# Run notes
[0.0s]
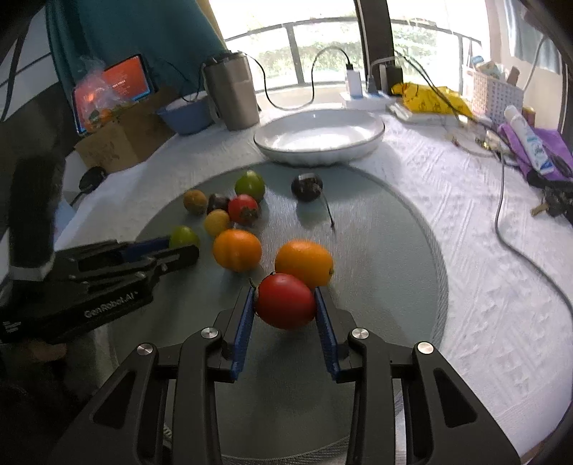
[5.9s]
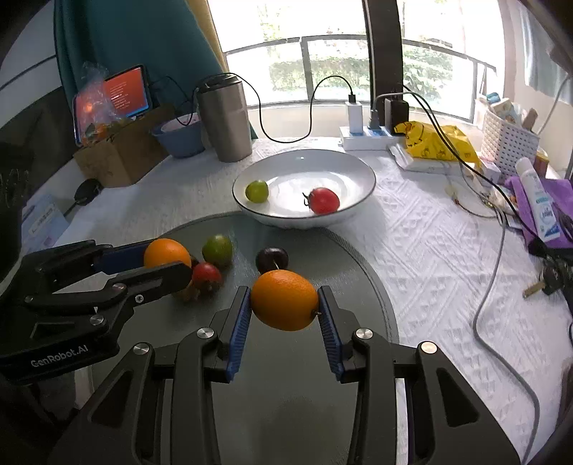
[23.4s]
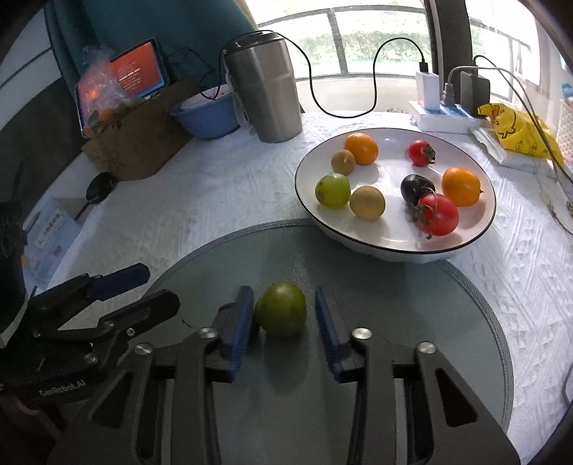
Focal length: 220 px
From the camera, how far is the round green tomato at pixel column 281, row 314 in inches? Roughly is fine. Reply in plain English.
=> The depth at the round green tomato at pixel column 281, row 314 is 4 in.
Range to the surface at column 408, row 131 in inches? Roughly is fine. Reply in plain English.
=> Looking through the camera, the surface at column 408, row 131 is about 8 in away.
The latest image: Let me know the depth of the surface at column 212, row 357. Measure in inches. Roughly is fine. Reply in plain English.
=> The camera's distance to the surface at column 212, row 357 comes out to 3 in.
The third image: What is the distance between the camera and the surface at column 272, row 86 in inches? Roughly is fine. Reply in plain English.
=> The range from the camera to the surface at column 272, row 86 is 9 in.
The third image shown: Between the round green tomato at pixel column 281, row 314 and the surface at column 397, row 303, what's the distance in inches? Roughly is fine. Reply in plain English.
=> The segment joining the round green tomato at pixel column 281, row 314 and the surface at column 397, row 303 has a length of 3 in.
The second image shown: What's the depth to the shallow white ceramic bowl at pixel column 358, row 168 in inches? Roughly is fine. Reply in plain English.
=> The camera is separated from the shallow white ceramic bowl at pixel column 358, row 168 by 11 in.
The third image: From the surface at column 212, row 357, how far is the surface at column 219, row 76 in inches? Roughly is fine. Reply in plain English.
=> Going straight from the surface at column 212, row 357 to the surface at column 219, row 76 covers 21 in.
